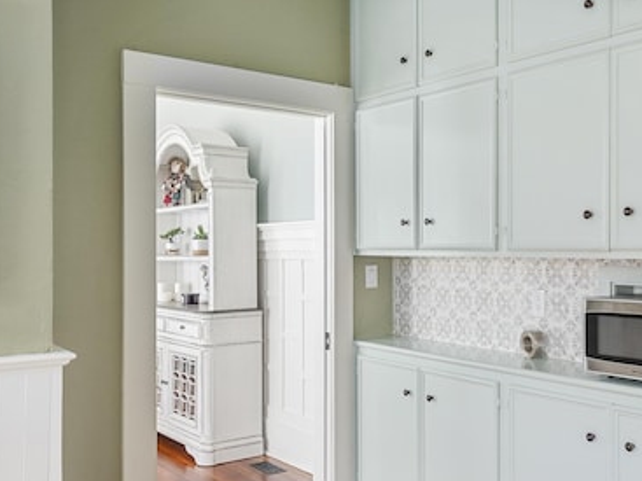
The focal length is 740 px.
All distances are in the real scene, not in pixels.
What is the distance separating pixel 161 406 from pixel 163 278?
1.38m

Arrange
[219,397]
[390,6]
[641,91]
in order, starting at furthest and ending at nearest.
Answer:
1. [219,397]
2. [390,6]
3. [641,91]

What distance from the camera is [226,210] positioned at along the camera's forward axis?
509cm

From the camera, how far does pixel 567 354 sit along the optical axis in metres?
3.10

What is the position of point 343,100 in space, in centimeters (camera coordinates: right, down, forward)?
(13, -74, 395)

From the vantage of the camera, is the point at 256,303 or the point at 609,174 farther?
the point at 256,303

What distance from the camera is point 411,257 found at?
3992 mm

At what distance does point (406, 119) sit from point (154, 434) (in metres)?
1.86

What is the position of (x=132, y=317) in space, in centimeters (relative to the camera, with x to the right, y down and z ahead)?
(-81, 33, 333)

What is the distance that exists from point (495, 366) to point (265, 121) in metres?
2.76

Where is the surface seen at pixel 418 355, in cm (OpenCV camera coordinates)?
(46, 54, 346)

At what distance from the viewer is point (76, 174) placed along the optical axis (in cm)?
324

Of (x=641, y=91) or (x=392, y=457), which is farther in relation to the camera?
(x=392, y=457)

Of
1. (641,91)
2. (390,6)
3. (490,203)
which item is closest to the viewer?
(641,91)

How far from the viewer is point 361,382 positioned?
3852 millimetres

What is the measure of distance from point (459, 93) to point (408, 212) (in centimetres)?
63

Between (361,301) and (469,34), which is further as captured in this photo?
(361,301)

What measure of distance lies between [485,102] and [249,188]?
2.39 meters

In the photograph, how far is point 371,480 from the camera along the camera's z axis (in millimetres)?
3766

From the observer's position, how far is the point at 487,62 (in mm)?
3129

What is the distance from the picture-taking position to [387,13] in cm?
374

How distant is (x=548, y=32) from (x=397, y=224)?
1.20 meters

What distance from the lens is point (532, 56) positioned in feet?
9.53
